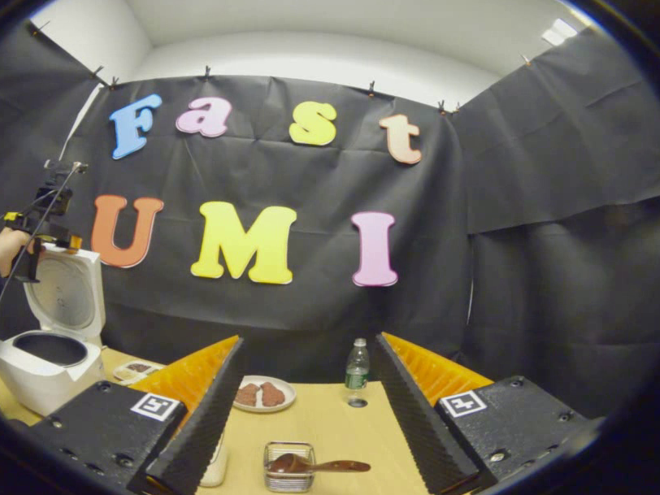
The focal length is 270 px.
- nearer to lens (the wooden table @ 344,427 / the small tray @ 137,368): the wooden table
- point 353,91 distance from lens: 41.6 in
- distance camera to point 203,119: 34.5 in
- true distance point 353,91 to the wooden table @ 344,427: 57.8 in
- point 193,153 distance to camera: 33.8 in
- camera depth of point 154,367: 23.5 in
